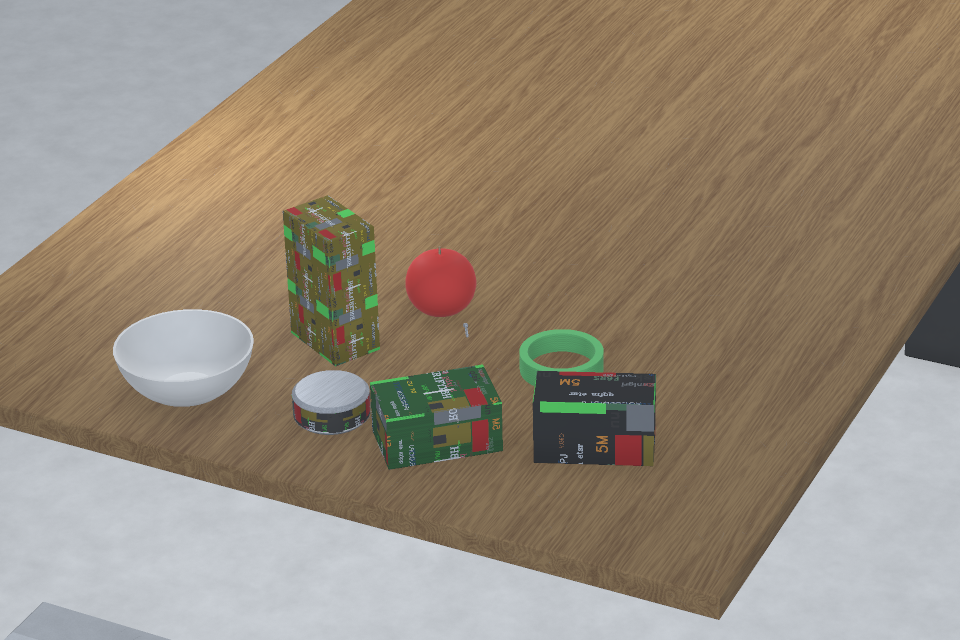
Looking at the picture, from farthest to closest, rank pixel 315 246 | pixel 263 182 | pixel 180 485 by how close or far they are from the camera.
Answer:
pixel 180 485, pixel 263 182, pixel 315 246

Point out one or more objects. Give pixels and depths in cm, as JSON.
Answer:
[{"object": "can", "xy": [331, 402], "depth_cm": 285.5}]

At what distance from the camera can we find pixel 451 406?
2.79 m

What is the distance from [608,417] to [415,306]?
1.240 feet

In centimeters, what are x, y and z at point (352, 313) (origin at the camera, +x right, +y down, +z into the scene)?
(-14.3, -0.7, 296.6)

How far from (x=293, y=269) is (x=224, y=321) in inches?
3.87

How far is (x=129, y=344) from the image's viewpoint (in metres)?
2.95

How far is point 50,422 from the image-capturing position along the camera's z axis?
2908 millimetres

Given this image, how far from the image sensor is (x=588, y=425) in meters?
2.78

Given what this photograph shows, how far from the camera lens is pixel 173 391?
286.4 cm

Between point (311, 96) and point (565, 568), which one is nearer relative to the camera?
point (565, 568)

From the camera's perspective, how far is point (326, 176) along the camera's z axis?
11.109 feet

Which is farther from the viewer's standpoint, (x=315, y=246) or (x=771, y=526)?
(x=315, y=246)

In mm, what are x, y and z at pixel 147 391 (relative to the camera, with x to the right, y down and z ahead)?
(-363, 78, 2878)

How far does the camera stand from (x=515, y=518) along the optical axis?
2.72 metres

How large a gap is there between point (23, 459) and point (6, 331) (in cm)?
99.5

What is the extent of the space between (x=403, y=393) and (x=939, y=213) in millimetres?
817

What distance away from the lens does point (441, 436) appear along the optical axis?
2.80 meters
